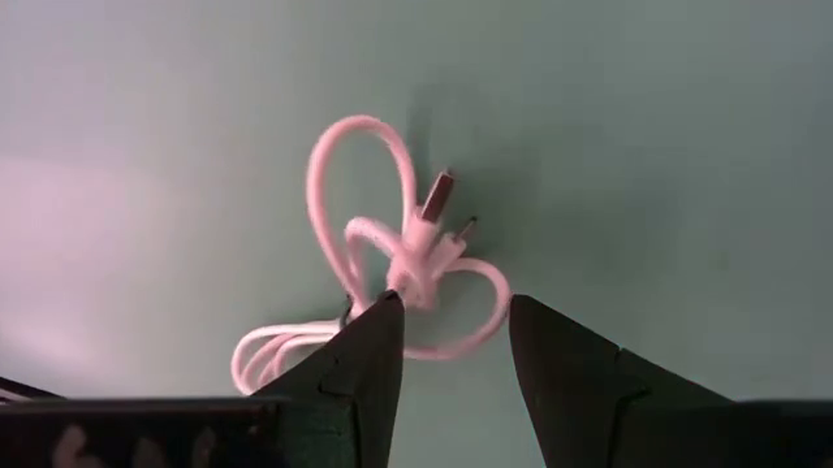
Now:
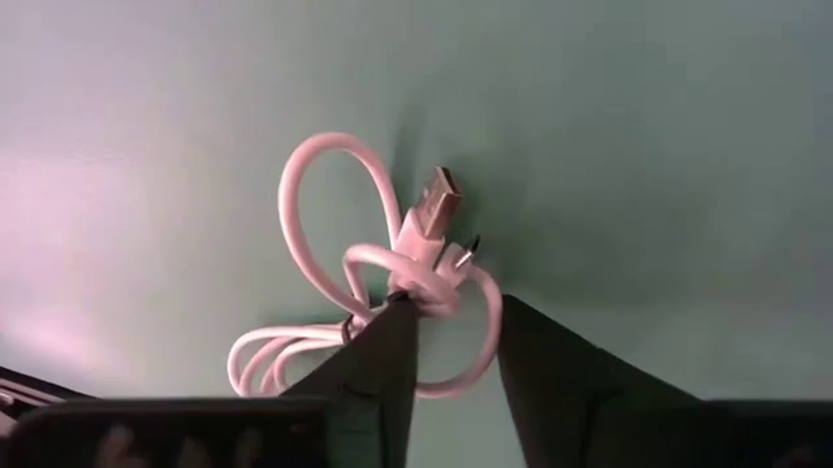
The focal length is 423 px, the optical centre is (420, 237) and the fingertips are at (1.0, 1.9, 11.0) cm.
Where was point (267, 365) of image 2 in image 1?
[266, 362]
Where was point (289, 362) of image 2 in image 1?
[287, 358]
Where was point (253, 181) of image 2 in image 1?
[269, 177]
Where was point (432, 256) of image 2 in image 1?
[429, 239]
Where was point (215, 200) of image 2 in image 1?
[231, 198]
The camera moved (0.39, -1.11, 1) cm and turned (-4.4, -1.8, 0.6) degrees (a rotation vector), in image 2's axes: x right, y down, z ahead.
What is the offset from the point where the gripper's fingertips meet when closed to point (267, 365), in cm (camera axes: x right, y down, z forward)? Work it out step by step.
Match in image 1: (266, 362)
Lens distortion: small
Corrected for the turn = (266, 362) rotated by (4.4, 1.8, -0.6) degrees = (285, 328)
Disparity in y = 328 − 365 = -37 px
Pixels from centre = 328 − 237 = 91 px
Depth = (focal length × move down − pixels from centre × move ahead) / disparity = (423 × (-1.11) − 91 × 1) / (-37) = (-469.53 − 91) / (-37) = -560.53 / (-37) = 15.1 cm
Right of the camera = (x − centre x) × depth / focal length = (267 − 420) × 15.1 / 423 = -5.5 cm
Down from the camera = (y − centre y) × depth / focal length = (365 − 237) × 15.1 / 423 = 4.6 cm
From the fingertips = (right, down, depth) − fingertips = (-5.5, 4.6, 15.1) − (1.0, 1.9, 11.0) = (-6.5, 2.7, 4.1) cm
Between the fingers? no
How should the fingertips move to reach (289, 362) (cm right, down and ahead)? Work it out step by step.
Match in image 1: (287, 358)
Lens distortion: small
Corrected for the turn = (287, 358) rotated by (4.4, 1.8, -0.6) degrees = (305, 324)
Disparity in y = 324 − 362 = -38 px
Pixels from centre = 324 − 237 = 87 px
Depth = (focal length × move down − pixels from centre × move ahead) / disparity = (423 × (-1.11) − 87 × 1) / (-38) = (-469.53 − 87) / (-38) = -556.53 / (-38) = 14.6 cm
Right of the camera = (x − centre x) × depth / focal length = (289 − 420) × 14.6 / 423 = -4.5 cm
Down from the camera = (y − centre y) × depth / focal length = (362 − 237) × 14.6 / 423 = 4.3 cm
From the fingertips = (right, down, depth) − fingertips = (-4.5, 4.3, 14.6) − (1.0, 1.9, 11.0) = (-5.5, 2.4, 3.6) cm
Between the fingers? no
